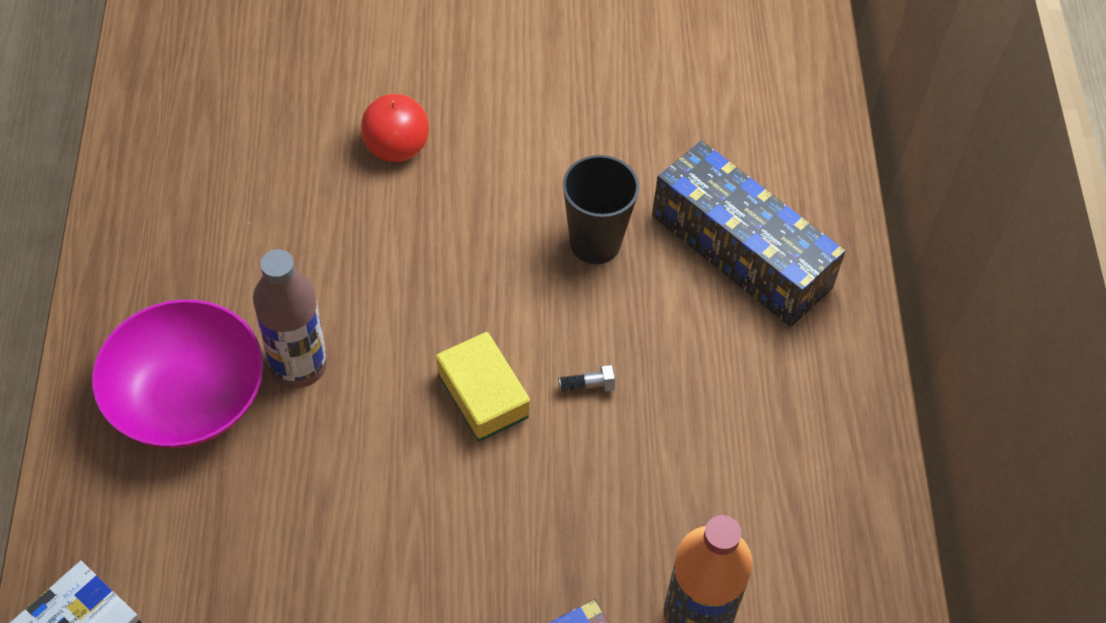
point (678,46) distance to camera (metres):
1.82
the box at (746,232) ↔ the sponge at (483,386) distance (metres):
0.32
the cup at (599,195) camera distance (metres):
1.65
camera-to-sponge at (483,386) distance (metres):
1.53
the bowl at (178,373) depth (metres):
1.57
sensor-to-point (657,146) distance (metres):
1.74
